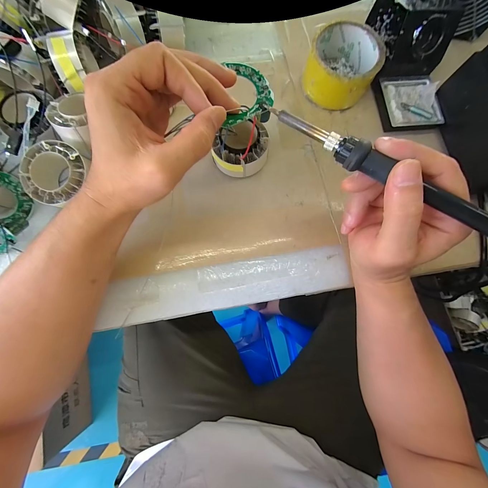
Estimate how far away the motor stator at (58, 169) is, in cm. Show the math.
Edge pixels: (66, 143), (36, 201)
Actual size ≈ 6.8 cm
Size in the image = sqrt((66 - 36)^2 + (201 - 143)^2) = 65 px
Focal length ≈ 230 px
Depth = focal length * actual size / size in the image = 230 * 6.8 / 65 = 24.1 cm
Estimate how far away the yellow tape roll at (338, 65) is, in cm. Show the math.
Edge pixels: (343, 20), (343, 110)
Actual size ≈ 11.3 cm
Size in the image = 110 - 20 = 90 px
Depth = focal length * actual size / size in the image = 230 * 11.3 / 90 = 28.9 cm
